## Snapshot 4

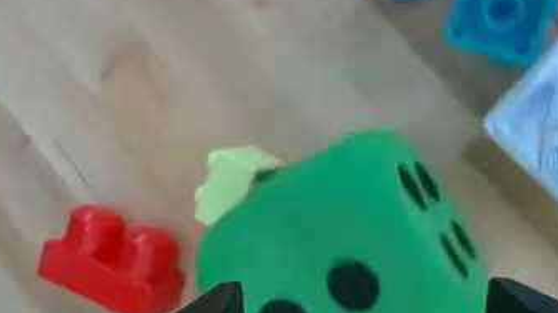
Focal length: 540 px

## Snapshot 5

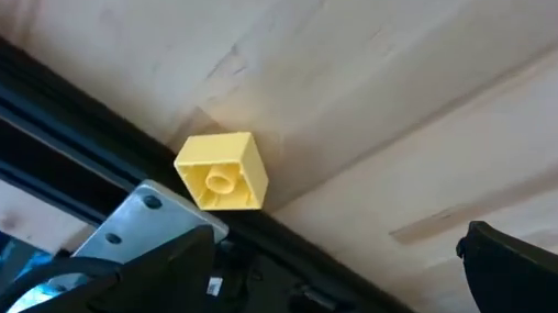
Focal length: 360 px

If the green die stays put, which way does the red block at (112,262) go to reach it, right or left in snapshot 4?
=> right
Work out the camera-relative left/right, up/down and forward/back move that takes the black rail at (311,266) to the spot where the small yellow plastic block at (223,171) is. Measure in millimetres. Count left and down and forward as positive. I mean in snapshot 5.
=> (40, -56, -56)
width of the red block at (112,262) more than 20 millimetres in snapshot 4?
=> Yes.
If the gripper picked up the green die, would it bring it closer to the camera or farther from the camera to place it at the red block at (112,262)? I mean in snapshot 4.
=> farther
